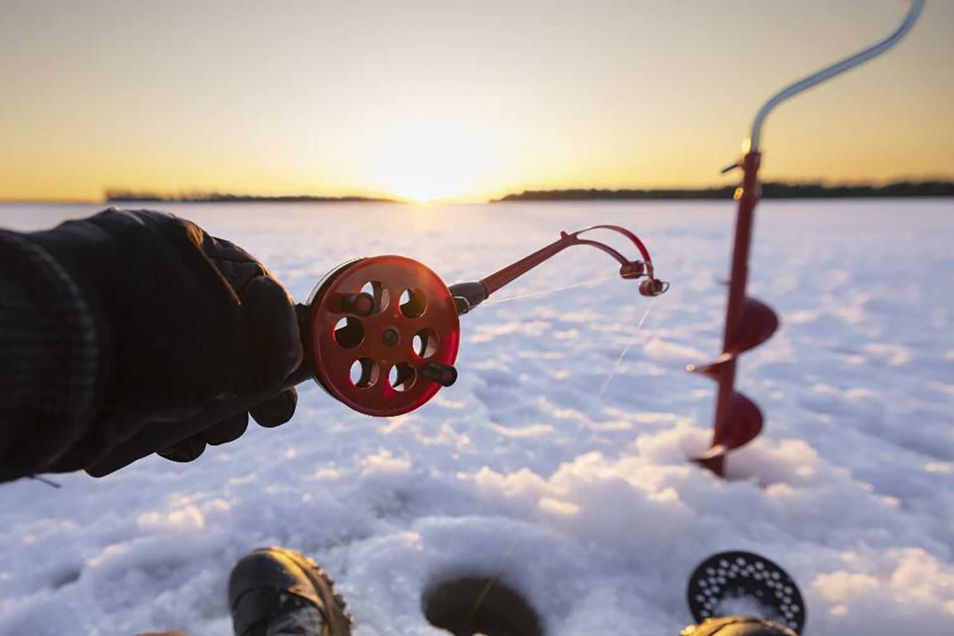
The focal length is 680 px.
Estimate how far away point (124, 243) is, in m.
0.345
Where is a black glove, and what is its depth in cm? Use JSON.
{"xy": [126, 339], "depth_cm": 33.4}
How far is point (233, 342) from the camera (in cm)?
37.3
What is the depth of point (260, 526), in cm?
98.3
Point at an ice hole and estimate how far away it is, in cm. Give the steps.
Pixel: (482, 611)
Edges: (425, 597), (542, 628)
Span in the image = √((542 - 425)² + (628 - 597)²) = 121 px
Real span ≈ 15.4 cm
Depth = focal length · real span / span in the image = 680 · 15.4 / 121 = 86.5 cm
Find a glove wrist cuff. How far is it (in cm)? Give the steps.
Pixel: (35, 358)
Edges: (25, 234), (40, 470)
Span in the image = √((40 - 25)² + (470 - 234)²) = 236 px
Real span ≈ 10.5 cm
Depth = focal length · real span / span in the image = 680 · 10.5 / 236 = 30.3 cm
